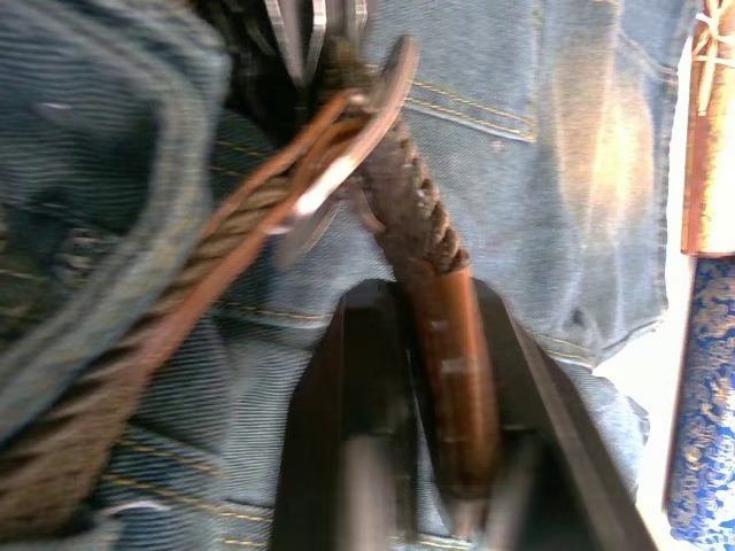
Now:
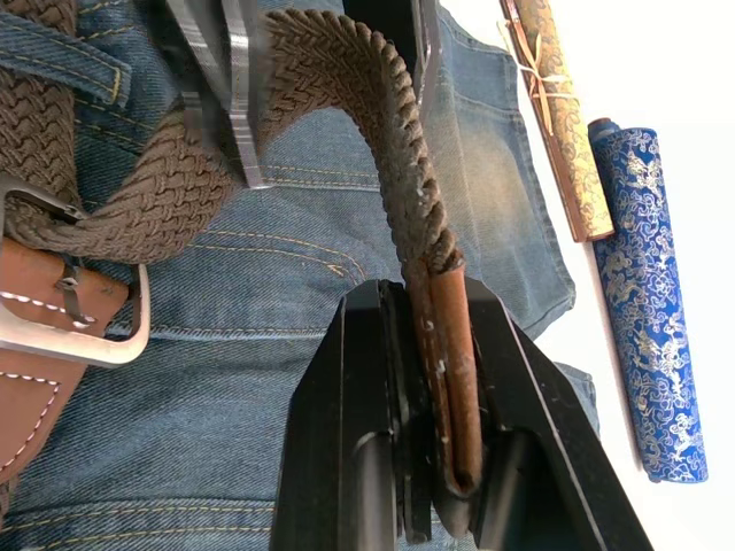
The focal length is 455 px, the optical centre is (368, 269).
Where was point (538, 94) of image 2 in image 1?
[704, 57]
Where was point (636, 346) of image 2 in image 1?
[712, 391]
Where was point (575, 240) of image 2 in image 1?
[683, 251]
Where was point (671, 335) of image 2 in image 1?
out of view
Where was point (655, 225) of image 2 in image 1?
out of view
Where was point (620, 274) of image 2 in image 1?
[723, 306]
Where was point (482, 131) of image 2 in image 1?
[629, 86]
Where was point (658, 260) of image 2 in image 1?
out of view
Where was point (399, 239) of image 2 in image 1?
on the gripper
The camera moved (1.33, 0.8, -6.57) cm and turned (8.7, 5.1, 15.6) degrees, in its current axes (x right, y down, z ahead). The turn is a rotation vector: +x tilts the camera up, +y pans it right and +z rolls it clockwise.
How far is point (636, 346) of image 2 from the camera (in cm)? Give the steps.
Match in image 1: (712, 391)
Lens distortion: small
Without the rotation = (712, 391) rotated by (-8.7, -5.1, -15.6) degrees = (691, 366)
Parallax in x = 691 - 636 = 55 px
Pixels from centre = 691 - 368 = 323 px
Depth = (focal length * move right - pixels from centre * move ahead) / parallax = (455 * 1.33 - 323 * (-6.57)) / 55 = (605.15 - (-2122.11)) / 55 = 2727.26 / 55 = 49.6 cm
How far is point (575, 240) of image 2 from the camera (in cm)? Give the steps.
Match in image 1: (683, 251)
Lens distortion: small
Without the rotation = (683, 251) rotated by (-8.7, -5.1, -15.6) degrees = (619, 245)
Parallax in x = 619 - 575 = 44 px
Pixels from centre = 619 - 368 = 251 px
Depth = (focal length * move right - pixels from centre * move ahead) / parallax = (455 * 1.33 - 251 * (-6.57)) / 44 = (605.15 - (-1649.07)) / 44 = 2254.22 / 44 = 51.2 cm
